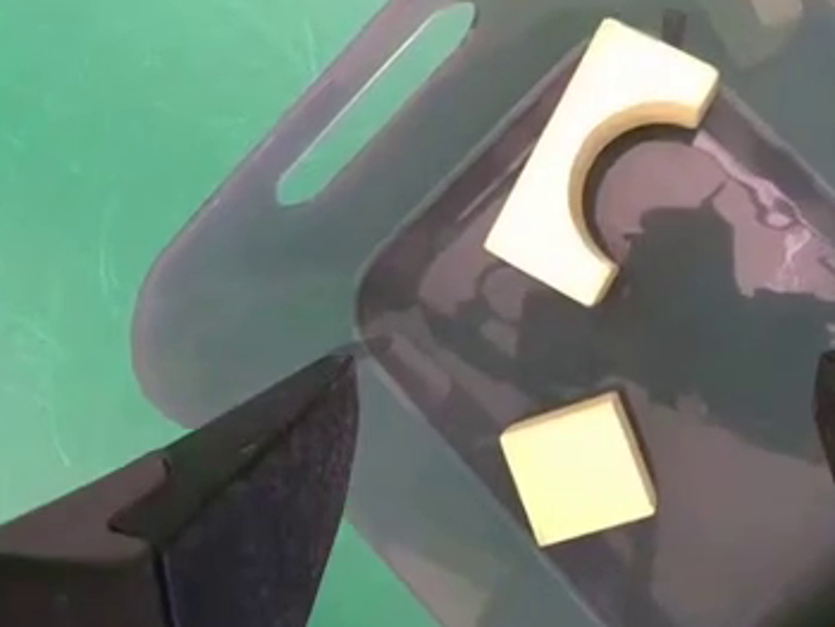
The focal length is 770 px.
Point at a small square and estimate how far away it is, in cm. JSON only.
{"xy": [573, 473], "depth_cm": 18.9}
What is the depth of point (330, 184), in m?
0.164
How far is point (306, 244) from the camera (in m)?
0.174
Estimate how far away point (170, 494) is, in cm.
6.5
